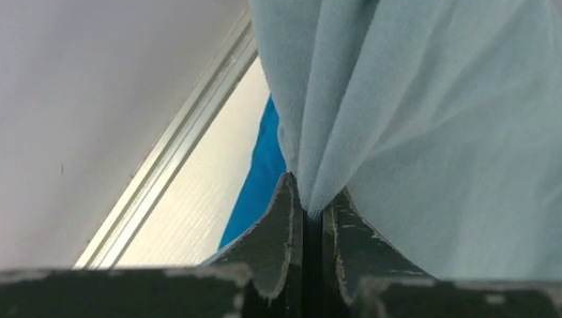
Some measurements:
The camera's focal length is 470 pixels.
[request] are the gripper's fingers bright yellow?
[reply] no, they're black
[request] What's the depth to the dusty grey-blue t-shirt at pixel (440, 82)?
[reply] 16.0 centimeters
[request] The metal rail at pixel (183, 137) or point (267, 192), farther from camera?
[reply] The metal rail at pixel (183, 137)
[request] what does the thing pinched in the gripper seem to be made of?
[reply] it looks like soft fabric.
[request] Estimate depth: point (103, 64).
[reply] 37.2 centimeters
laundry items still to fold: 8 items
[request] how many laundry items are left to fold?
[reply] 8 items
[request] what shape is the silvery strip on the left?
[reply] long, straight and narrow
